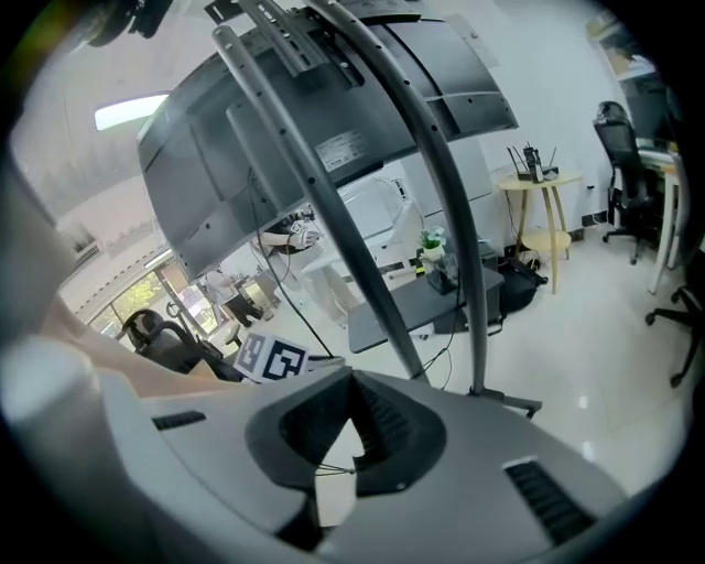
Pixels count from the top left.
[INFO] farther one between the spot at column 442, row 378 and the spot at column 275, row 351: the spot at column 442, row 378
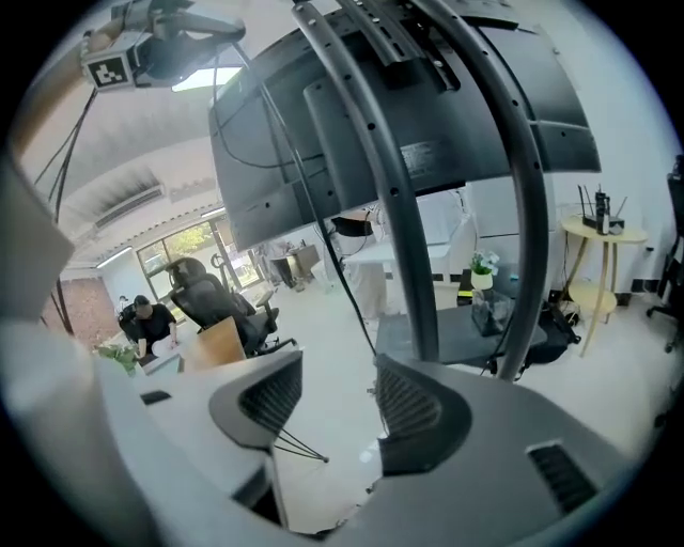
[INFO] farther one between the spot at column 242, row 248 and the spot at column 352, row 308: the spot at column 352, row 308
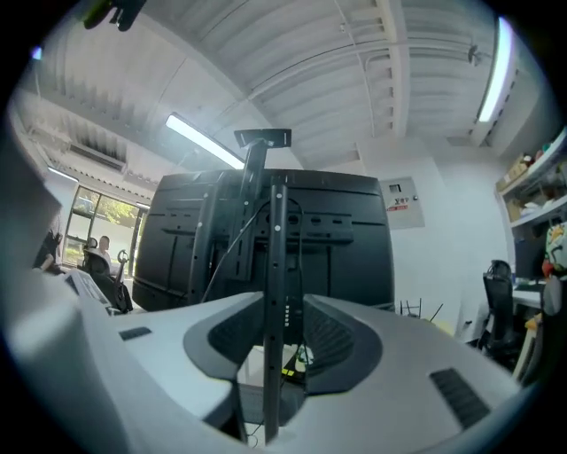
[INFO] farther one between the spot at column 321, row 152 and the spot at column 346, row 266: the spot at column 321, row 152
